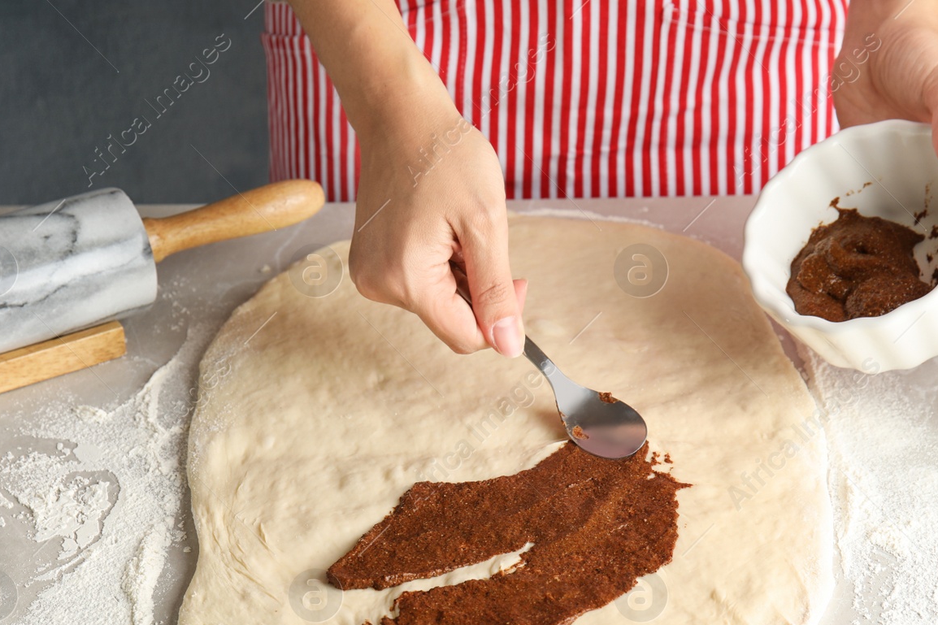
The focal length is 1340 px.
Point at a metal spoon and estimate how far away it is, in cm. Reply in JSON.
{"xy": [582, 403], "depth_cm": 75.3}
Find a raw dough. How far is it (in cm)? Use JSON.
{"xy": [492, 415], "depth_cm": 76.4}
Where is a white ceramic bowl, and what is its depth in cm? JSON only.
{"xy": [895, 197], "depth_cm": 78.3}
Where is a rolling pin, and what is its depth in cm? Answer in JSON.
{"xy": [71, 262], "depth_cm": 80.2}
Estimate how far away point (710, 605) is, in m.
0.67
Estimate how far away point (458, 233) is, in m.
0.71
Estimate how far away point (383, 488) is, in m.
0.73
